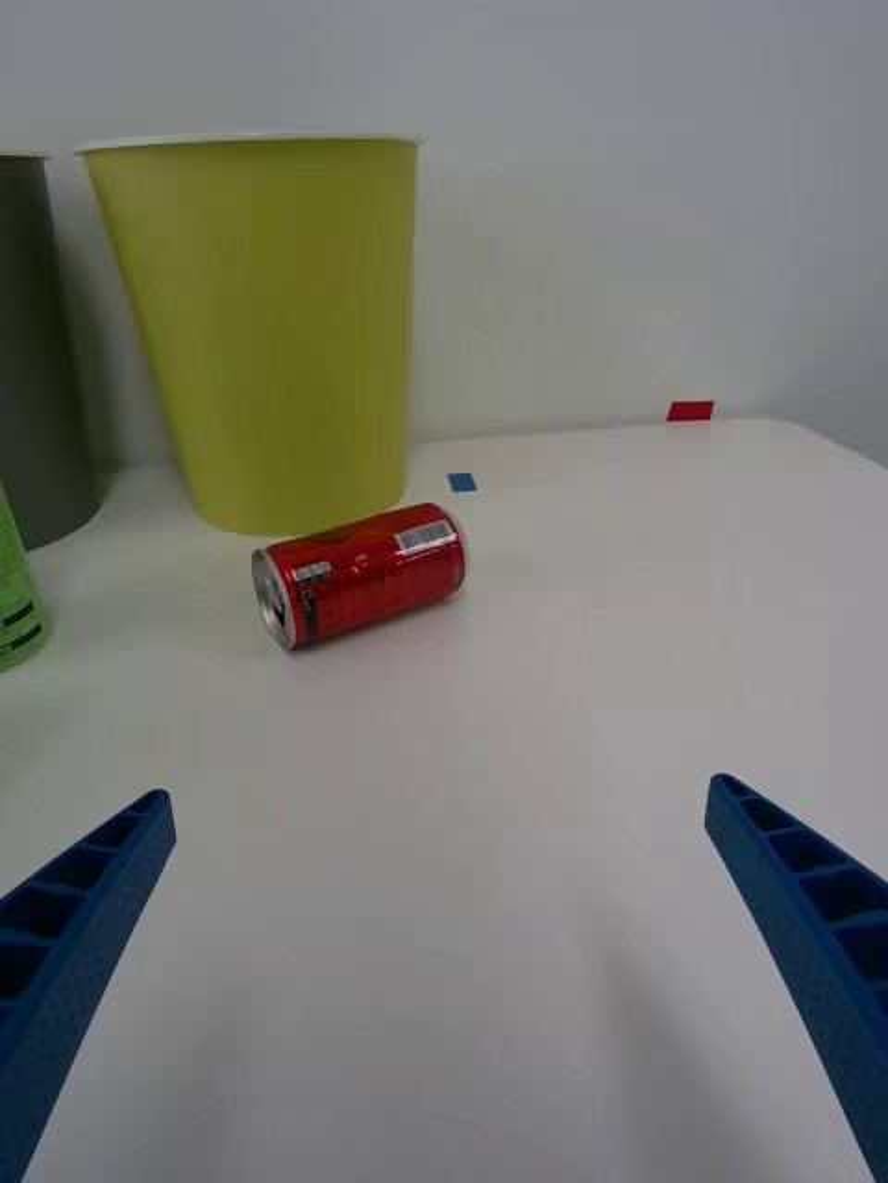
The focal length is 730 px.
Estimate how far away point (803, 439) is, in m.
0.643
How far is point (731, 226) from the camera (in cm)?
61.0
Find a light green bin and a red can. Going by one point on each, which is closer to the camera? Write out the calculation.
Light green bin: pixel (265, 317), depth: about 41.4 cm
Red can: pixel (357, 572), depth: about 35.8 cm
Compare the depths: 35.8 < 41.4
Answer: red can
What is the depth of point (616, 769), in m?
0.293
